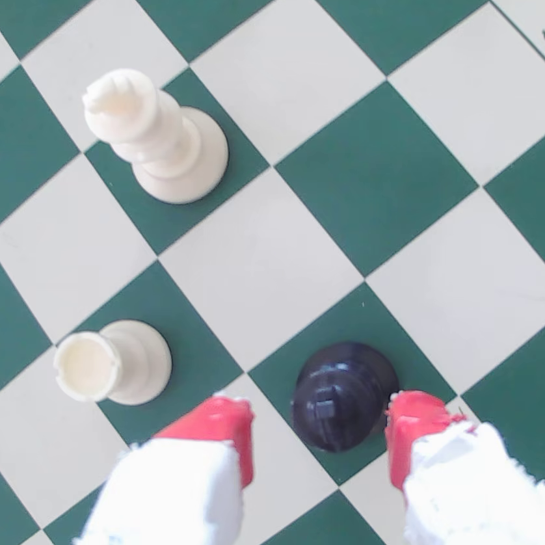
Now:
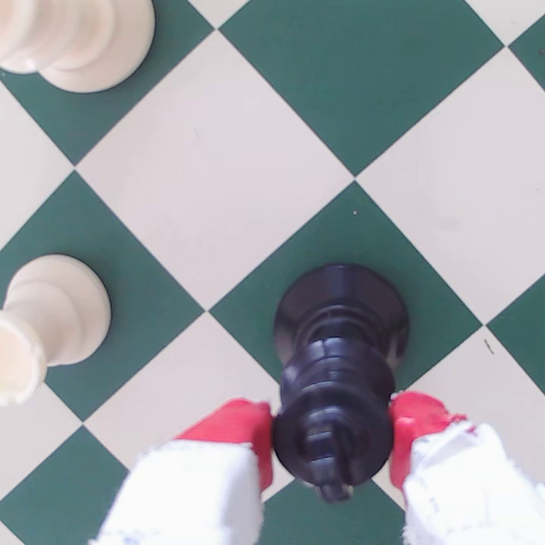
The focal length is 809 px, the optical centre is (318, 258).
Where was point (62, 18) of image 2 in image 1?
[168, 131]
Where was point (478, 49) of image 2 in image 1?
[460, 189]
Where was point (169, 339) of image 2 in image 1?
[215, 395]
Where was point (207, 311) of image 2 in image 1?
[245, 372]
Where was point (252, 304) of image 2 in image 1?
[281, 370]
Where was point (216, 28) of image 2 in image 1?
[272, 165]
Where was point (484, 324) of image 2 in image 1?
[458, 395]
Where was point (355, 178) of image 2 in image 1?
[365, 279]
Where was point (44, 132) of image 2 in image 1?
[137, 228]
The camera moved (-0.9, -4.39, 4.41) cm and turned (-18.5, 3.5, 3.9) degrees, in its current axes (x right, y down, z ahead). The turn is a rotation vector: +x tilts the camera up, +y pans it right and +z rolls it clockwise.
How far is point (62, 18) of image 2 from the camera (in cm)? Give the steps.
Same point in image 1: (168, 131)
Lens distortion: too large to triangulate
Depth: about 10.6 cm
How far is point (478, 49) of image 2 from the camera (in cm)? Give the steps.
Same point in image 1: (460, 189)
Lens distortion: too large to triangulate
Depth: about 14.0 cm
